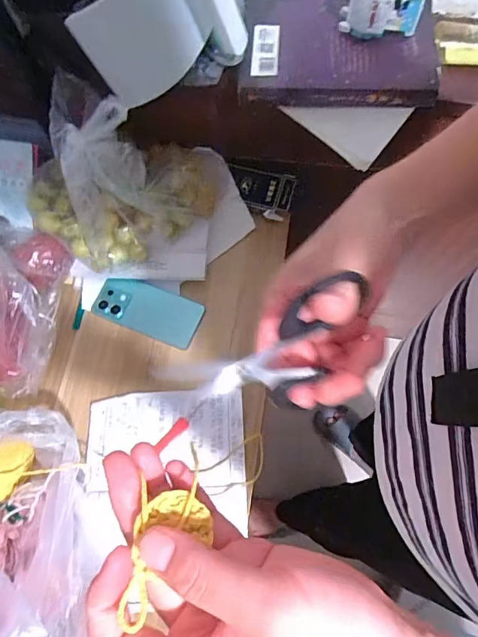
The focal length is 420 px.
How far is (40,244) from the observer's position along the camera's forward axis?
0.591 metres

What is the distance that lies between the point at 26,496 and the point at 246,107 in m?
0.538

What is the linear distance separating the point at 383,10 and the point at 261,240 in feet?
1.071

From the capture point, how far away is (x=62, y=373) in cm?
62.5

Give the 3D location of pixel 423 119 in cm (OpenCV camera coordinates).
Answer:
(22.7, -24.5, 52.2)

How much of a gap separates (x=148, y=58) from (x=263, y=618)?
0.650 metres

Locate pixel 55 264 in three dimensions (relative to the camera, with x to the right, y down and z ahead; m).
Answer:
(-0.259, -0.077, 0.599)

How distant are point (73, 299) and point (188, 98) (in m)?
0.330

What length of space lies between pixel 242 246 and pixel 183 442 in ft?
1.019

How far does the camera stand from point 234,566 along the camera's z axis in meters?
0.165

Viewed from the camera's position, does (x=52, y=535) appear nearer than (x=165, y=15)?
Yes

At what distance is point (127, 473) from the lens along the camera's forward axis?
0.653ft

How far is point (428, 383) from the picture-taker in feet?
0.998

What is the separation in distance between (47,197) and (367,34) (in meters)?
0.471

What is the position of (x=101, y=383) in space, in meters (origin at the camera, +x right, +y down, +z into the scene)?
(-0.208, 0.099, 0.645)

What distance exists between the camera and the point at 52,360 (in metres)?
0.608

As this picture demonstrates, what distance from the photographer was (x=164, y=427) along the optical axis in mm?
574

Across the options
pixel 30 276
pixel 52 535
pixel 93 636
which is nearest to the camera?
pixel 93 636

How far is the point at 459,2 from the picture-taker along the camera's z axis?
58.8 cm

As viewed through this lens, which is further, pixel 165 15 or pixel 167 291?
pixel 167 291

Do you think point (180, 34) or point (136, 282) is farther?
point (136, 282)

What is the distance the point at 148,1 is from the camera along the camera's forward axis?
1.599 feet

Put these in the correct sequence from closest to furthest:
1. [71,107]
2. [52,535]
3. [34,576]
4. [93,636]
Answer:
[93,636], [34,576], [52,535], [71,107]
